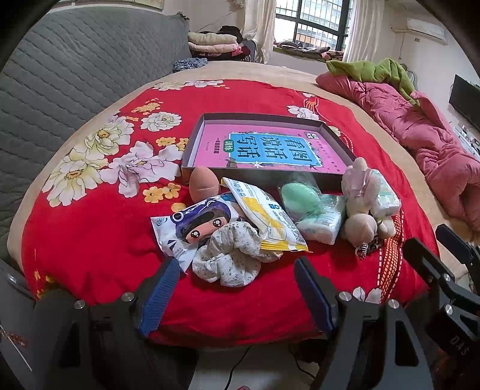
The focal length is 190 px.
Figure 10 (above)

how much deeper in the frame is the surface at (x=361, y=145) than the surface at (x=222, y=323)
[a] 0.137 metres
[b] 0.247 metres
[b]

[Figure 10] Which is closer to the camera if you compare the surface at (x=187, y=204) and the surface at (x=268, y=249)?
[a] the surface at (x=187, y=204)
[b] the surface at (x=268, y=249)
[b]

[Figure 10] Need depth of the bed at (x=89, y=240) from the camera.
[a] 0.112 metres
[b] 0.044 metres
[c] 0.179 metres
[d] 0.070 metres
[c]

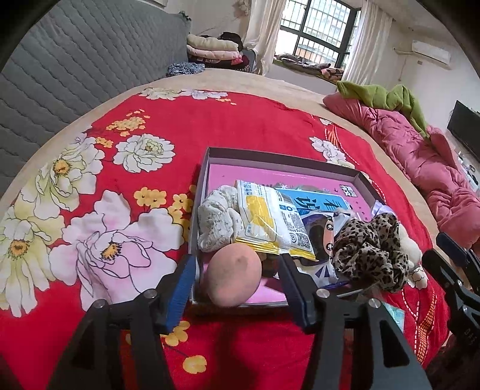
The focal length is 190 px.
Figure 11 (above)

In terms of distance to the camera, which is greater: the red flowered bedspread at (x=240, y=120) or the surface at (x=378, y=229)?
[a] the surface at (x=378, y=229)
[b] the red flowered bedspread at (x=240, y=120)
[b]

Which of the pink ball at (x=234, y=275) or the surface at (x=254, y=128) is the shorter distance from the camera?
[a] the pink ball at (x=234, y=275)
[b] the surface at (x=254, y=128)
[a]

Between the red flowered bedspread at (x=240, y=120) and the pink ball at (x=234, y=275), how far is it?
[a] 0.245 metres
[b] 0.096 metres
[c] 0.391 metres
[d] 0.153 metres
[c]

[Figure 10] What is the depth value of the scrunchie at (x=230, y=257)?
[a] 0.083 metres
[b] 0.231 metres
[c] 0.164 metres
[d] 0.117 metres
[c]

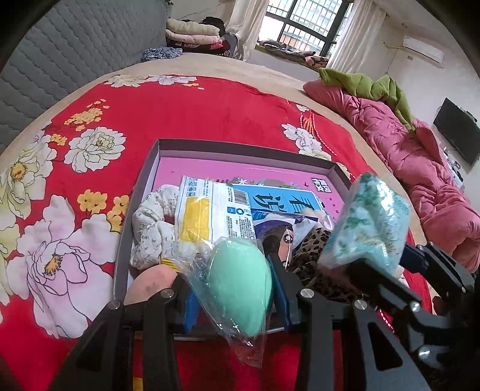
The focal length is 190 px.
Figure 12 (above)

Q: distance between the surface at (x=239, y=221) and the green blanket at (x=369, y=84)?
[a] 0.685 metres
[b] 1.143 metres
[b]

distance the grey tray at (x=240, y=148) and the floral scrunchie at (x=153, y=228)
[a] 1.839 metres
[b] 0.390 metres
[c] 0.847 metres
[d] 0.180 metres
[d]

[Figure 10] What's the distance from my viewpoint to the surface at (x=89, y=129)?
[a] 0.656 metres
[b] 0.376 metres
[b]

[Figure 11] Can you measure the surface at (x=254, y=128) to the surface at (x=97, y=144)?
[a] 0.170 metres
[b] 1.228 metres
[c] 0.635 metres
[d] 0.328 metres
[d]

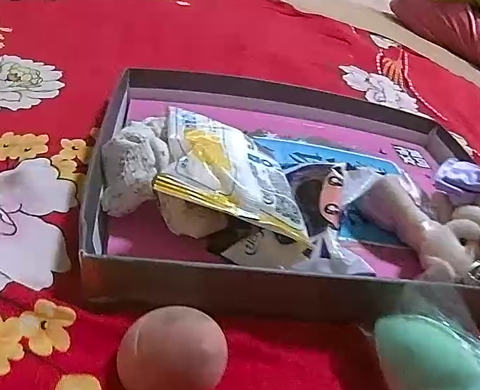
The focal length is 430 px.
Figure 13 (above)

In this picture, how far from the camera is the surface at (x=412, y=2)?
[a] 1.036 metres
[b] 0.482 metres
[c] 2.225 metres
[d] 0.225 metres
[a]

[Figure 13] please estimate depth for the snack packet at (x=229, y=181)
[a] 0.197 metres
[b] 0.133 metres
[a]

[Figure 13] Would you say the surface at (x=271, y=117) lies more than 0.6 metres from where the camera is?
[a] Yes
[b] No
[b]

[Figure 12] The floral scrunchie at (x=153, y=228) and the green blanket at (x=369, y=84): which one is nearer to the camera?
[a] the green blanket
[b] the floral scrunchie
[b]

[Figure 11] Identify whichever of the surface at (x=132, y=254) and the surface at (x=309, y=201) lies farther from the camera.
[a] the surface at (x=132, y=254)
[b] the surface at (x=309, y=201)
[b]

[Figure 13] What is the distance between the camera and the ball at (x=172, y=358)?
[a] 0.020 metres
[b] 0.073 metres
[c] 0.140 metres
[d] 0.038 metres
[c]

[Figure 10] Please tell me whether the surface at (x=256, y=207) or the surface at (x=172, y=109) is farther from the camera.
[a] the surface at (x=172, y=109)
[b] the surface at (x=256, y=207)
[a]

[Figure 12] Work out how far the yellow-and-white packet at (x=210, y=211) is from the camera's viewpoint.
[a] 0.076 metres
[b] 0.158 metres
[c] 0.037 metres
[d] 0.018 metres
[b]

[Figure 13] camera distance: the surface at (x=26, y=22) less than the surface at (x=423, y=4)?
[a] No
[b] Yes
[b]

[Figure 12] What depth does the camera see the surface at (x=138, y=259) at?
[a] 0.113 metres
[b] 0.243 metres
[a]

